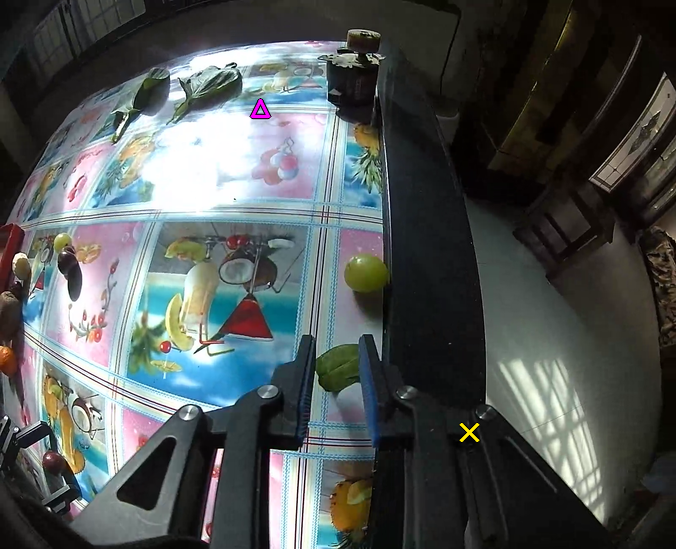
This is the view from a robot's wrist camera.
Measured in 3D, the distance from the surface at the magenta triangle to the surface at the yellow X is 12.7 inches.
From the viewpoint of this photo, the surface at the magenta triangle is 9.4 inches away.
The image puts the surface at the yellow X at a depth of 2.4 inches.
